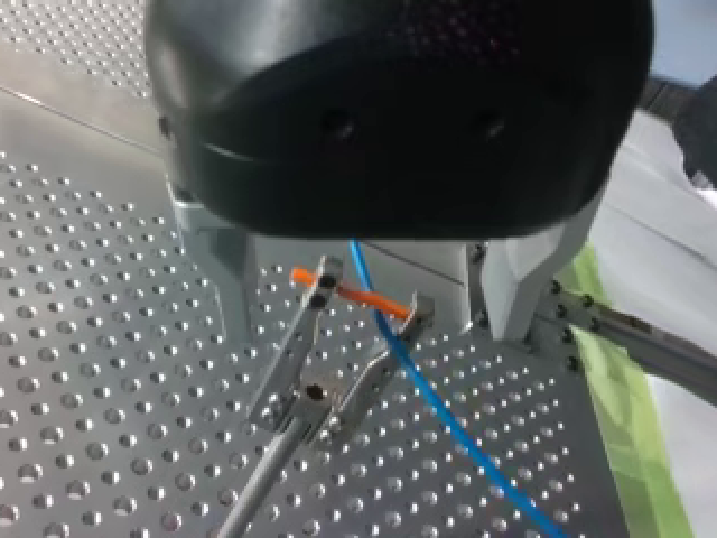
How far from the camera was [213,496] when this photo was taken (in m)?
0.295

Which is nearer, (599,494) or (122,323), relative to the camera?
(122,323)

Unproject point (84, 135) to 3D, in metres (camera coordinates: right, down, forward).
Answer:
(-0.184, -0.089, 0.452)

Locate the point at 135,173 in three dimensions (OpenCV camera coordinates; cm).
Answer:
(-14.7, -6.3, 44.5)

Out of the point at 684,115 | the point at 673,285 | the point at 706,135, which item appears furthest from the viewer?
the point at 684,115

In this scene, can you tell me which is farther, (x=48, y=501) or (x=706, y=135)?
(x=706, y=135)

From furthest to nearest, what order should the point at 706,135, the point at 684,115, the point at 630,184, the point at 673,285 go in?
the point at 684,115
the point at 706,135
the point at 630,184
the point at 673,285

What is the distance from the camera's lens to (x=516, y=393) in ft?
1.447

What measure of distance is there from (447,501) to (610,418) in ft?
0.554

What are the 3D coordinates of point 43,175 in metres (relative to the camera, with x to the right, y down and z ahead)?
(-0.190, -0.056, 0.406)

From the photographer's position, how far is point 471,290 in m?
0.505

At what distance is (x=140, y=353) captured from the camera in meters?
0.339

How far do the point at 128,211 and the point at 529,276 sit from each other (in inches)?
12.41

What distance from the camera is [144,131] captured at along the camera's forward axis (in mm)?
487

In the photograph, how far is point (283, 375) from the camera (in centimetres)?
19.1

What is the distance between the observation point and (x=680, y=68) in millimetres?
1133

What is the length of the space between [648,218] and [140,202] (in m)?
0.581

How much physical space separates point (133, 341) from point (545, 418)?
25.6 centimetres

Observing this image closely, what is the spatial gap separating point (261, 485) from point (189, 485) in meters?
0.089

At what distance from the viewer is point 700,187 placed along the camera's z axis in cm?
101.8

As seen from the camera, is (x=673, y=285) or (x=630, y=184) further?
(x=630, y=184)

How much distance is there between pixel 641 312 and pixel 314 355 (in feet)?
1.128

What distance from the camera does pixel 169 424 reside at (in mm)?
313
